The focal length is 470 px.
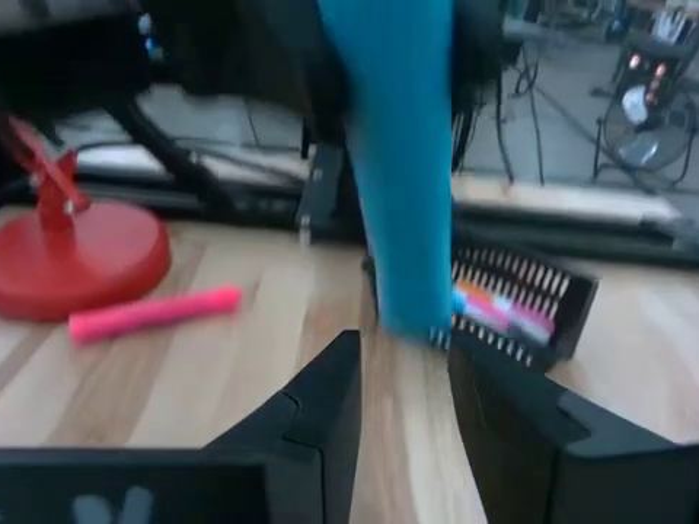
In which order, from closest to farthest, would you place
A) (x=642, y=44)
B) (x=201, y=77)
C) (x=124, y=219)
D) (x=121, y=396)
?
(x=201, y=77) → (x=121, y=396) → (x=124, y=219) → (x=642, y=44)

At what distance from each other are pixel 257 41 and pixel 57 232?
38.5cm

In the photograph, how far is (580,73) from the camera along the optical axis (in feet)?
11.600

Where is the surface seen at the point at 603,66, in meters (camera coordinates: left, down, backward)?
(-1.960, -1.509, -3.587)

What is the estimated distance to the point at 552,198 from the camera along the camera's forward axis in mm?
580

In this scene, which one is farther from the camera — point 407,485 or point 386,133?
point 407,485

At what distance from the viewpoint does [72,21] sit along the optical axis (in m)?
0.127

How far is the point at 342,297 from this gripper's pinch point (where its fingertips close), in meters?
0.293

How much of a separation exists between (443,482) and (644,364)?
8.10 inches

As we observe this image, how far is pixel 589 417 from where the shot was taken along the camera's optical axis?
0.064 metres

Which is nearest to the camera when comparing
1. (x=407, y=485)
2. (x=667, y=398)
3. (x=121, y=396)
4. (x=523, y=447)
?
(x=523, y=447)

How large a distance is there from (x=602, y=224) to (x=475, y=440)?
50.6cm

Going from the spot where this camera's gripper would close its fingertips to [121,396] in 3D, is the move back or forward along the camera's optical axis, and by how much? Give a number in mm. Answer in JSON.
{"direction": "forward", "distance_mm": 193}

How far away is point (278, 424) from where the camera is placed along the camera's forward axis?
0.064 metres

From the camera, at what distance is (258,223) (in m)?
0.476

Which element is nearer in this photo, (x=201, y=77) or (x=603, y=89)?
(x=201, y=77)

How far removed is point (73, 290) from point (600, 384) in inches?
15.46

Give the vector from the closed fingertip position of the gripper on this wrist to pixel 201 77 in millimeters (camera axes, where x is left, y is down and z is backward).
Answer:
(50, -65, -9)

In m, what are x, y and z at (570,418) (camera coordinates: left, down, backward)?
(-0.030, 0.021, -0.064)

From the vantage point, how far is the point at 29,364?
0.316 meters

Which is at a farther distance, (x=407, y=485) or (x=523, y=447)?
(x=407, y=485)

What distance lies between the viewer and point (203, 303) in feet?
1.193

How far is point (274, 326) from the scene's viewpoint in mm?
365

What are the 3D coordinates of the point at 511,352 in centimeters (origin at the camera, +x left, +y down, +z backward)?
(-11.0, 6.2, -31.7)

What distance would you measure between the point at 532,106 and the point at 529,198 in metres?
3.274

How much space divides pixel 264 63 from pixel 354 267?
35.5cm

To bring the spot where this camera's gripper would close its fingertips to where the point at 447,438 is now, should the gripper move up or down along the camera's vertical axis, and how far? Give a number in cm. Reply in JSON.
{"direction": "down", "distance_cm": 9.2}
